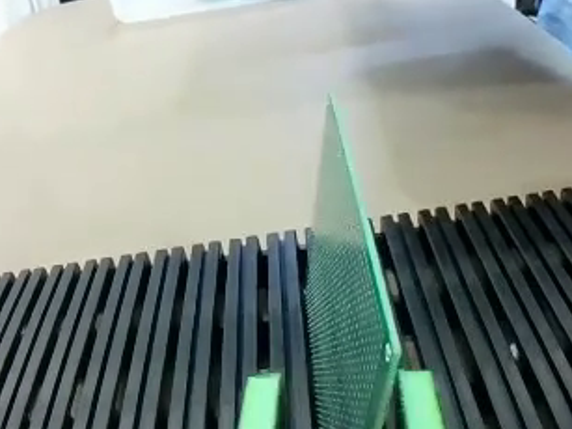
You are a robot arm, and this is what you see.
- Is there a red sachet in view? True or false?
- false
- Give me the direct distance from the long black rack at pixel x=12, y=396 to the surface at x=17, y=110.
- about 0.388 meters
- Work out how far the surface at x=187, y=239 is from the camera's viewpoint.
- about 0.318 meters
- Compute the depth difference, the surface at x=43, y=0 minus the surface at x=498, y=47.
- about 1.542 meters
